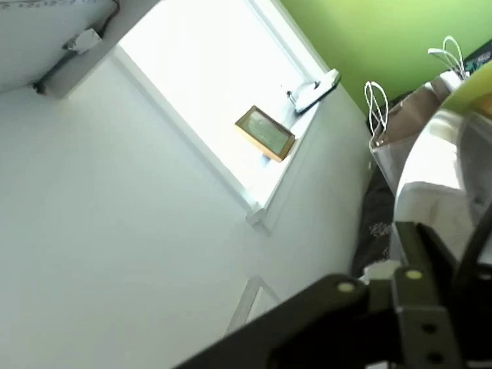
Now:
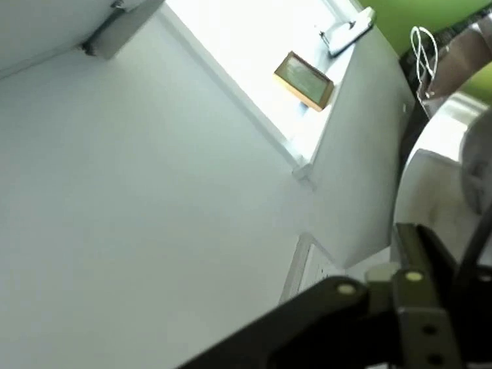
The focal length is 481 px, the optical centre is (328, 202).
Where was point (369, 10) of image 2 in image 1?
[334, 72]
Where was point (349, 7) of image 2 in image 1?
[315, 68]
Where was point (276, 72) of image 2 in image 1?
[237, 123]
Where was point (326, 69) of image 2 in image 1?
[291, 126]
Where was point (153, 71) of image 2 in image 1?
[106, 114]
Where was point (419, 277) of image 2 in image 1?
on the gripper
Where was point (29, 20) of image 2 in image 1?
out of view
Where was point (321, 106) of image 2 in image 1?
[281, 157]
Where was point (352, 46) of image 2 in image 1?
[317, 104]
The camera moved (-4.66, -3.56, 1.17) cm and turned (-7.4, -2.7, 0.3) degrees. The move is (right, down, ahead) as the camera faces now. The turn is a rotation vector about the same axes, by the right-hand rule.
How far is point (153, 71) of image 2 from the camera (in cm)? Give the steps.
Match in image 1: (106, 114)
Lens distortion: small
Without the rotation = (106, 114) rotated by (7.4, 2.7, -0.3) degrees = (126, 52)
Shift in x = 126 - 153 = -27 px
Pixels from centre = 126 - 328 = -202 px
Depth = (focal length · move right - pixels from centre · move ahead) / shift = (481 · (-4.66) - (-202) · 1.17) / (-27) = (-2241.46 - (-236.34)) / (-27) = -2005.12 / (-27) = 74.3 cm
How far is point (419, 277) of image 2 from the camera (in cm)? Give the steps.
Match in image 1: it moves with the camera, so can't triangulate
Depth ≈ 12.6 cm
